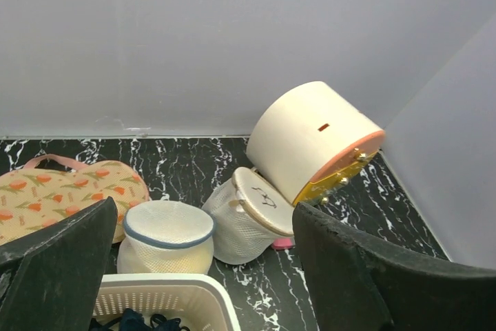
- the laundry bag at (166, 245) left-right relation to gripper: left
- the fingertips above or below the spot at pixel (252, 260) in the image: above
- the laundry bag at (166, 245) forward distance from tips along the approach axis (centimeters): 11.7
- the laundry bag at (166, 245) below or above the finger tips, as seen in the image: below
